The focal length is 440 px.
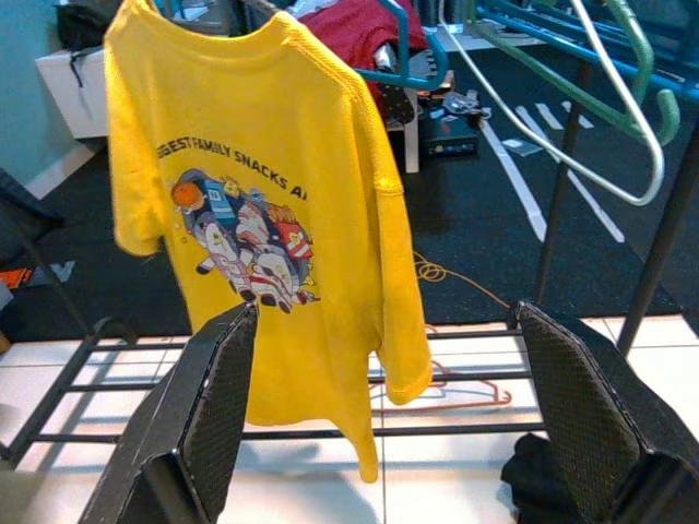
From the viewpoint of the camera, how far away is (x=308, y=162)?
356 mm

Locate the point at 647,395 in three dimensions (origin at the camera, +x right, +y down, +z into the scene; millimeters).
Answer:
(52, 24, 76)

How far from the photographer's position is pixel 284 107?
1.139 ft

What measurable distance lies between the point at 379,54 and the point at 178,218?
1.059 m

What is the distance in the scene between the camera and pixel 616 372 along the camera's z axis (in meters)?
0.079

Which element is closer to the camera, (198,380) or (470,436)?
(198,380)

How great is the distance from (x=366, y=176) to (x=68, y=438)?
0.841m

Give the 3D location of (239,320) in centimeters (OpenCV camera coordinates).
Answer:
(-2.5, 1.4, 10.2)

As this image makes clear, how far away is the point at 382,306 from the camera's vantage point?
1.339 ft

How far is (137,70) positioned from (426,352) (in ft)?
1.299

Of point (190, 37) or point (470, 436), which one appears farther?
point (470, 436)

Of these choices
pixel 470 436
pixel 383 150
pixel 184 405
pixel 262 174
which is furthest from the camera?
pixel 470 436

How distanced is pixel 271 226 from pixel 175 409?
1.300ft

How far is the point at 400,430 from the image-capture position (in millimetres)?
775

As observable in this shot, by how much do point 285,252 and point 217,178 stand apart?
10.4 cm

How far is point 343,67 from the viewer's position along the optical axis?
0.975 feet

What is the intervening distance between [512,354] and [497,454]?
247 mm

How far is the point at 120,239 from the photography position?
0.576m

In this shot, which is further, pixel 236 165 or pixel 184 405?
pixel 236 165

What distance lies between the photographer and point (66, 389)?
918mm

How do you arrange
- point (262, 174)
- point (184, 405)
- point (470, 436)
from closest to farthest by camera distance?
point (184, 405), point (262, 174), point (470, 436)

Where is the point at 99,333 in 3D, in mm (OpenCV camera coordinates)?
(-587, 179, 1038)

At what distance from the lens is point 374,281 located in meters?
0.394
